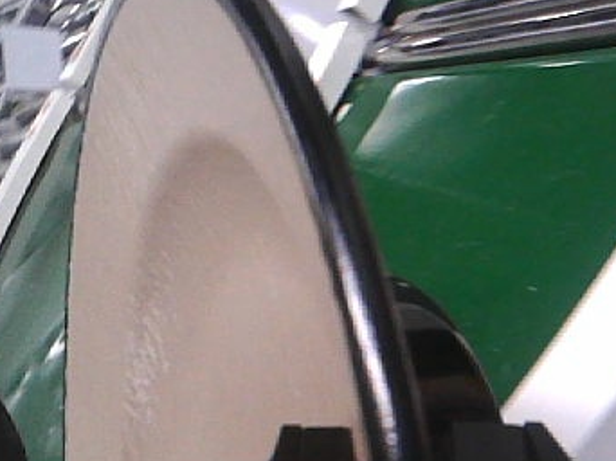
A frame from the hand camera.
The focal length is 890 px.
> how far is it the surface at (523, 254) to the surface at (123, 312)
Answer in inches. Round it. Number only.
16
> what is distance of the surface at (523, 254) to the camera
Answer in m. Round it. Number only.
0.60
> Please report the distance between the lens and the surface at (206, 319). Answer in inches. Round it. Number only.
8
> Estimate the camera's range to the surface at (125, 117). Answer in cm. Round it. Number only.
21
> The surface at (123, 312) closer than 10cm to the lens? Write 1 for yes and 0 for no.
0
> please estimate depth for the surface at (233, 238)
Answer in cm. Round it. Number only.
18
